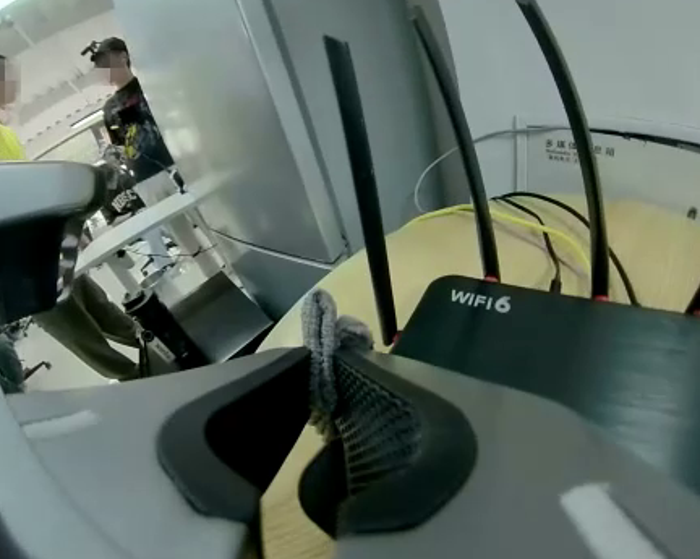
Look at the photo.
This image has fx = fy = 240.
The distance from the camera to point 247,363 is 88 mm.
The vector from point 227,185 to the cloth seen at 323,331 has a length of 407 mm.
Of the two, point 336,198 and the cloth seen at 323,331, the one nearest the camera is the cloth seen at 323,331.
